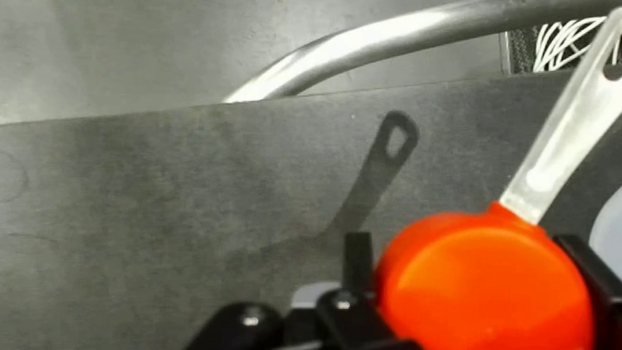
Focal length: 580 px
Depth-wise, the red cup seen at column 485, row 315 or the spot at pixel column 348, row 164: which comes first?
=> Pretty sure it's the red cup seen at column 485, row 315.
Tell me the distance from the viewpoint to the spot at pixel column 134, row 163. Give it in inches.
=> I'd say 9.5 inches.
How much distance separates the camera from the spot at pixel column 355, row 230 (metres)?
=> Maybe 0.260 metres.
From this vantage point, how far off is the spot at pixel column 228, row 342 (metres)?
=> 0.106 metres from the camera.
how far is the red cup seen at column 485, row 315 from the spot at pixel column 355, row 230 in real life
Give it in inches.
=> Close to 5.3 inches.
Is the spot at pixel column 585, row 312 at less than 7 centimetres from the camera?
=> No
